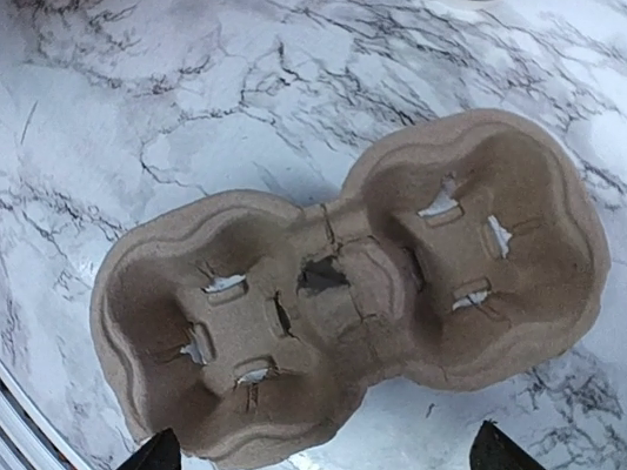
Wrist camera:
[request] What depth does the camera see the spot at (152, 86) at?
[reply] around 20.7 centimeters
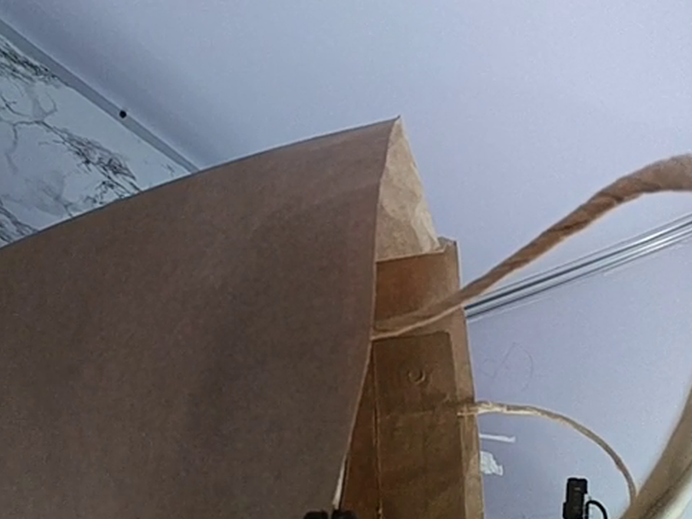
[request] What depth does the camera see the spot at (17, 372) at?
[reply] around 16.7 centimeters
